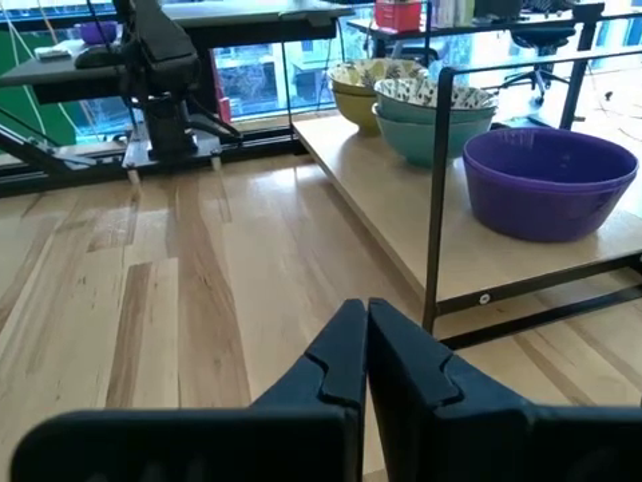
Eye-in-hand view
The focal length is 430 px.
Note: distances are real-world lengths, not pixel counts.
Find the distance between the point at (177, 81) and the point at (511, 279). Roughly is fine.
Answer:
0.44 m
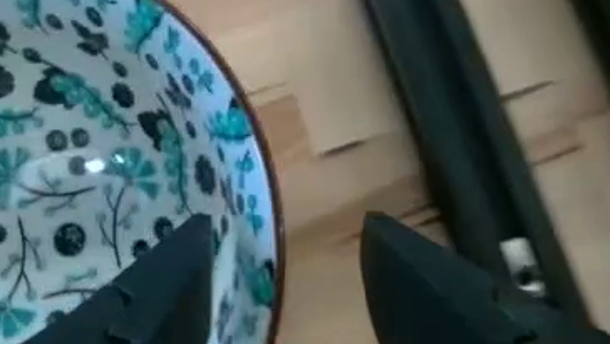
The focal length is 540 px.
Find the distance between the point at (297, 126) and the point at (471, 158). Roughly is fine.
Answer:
0.05 m
